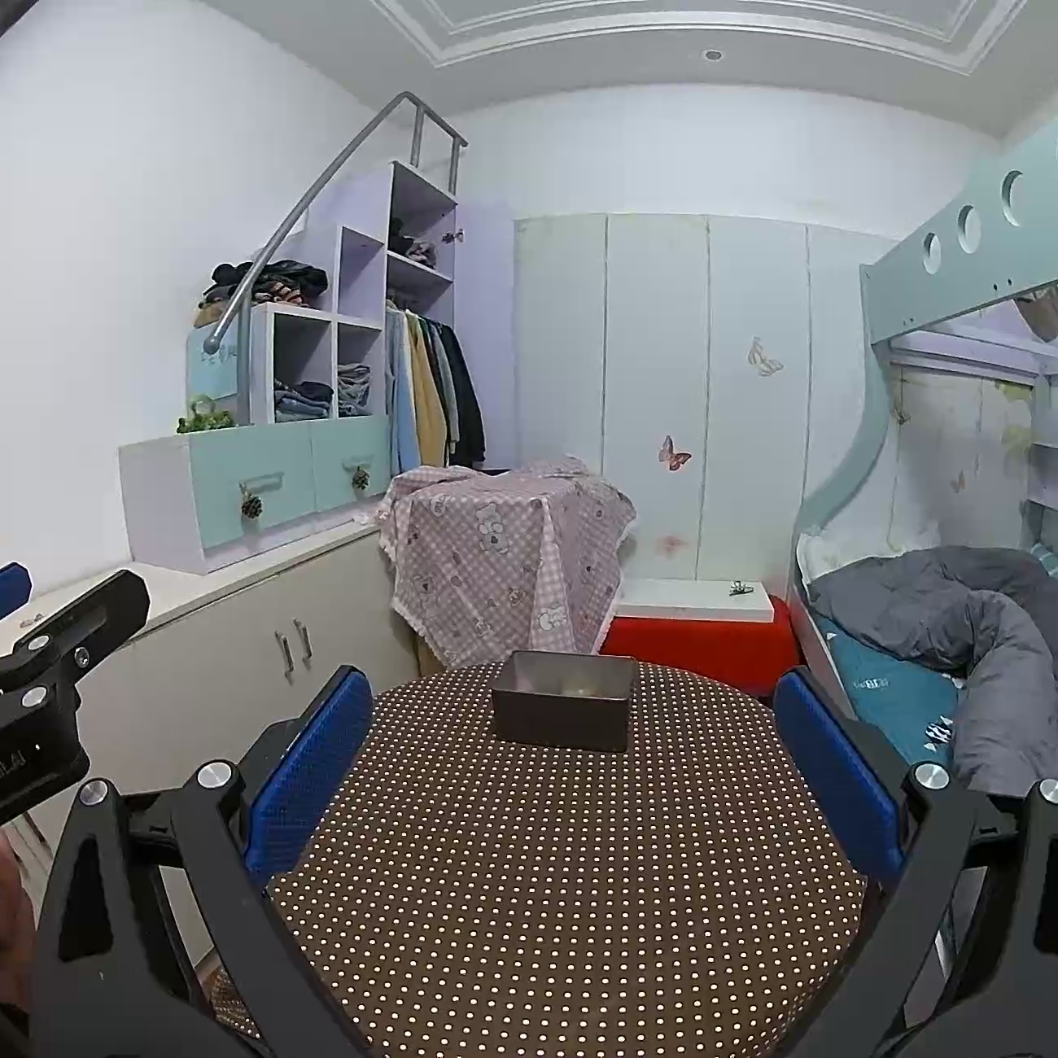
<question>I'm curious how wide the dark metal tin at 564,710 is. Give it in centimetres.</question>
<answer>Looks like 14.1 cm.</answer>
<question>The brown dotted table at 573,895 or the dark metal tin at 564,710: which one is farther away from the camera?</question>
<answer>It's the dark metal tin.</answer>
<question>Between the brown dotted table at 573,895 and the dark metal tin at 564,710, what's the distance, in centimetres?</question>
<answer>It comes to 20.1 cm.</answer>
